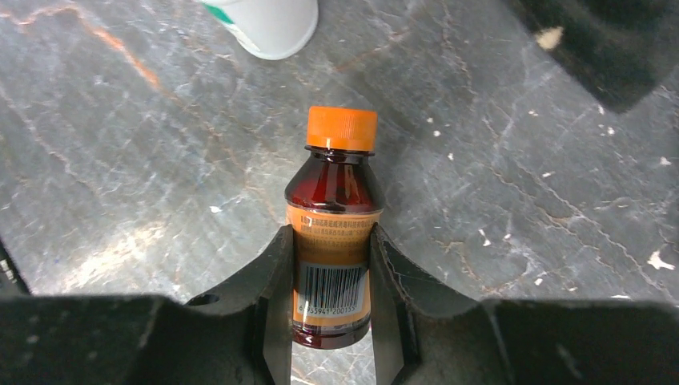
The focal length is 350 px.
depth of the white bottle (cm)	15.7
width (the orange cap) (cm)	1.5
the orange cap longest dimension (cm)	2.7
